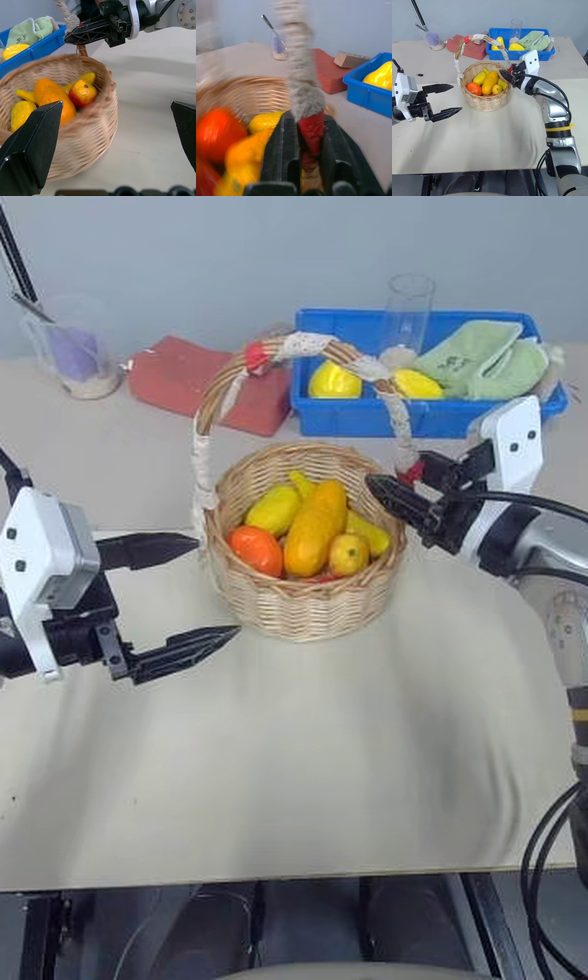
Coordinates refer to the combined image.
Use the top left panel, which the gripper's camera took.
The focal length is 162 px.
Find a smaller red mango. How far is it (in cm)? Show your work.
Location: (81, 92)
Opposite edges: (72, 101), (92, 85)
Size in pixels = sqrt((92 - 72)^2 + (101 - 85)^2) = 26 px
Real size ≈ 4.4 cm
Distance = focal length * real size / size in pixels = 162 * 4.4 / 26 = 27.4 cm
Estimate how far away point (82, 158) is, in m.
0.22
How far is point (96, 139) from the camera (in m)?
0.23
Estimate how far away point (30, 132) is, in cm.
6.5
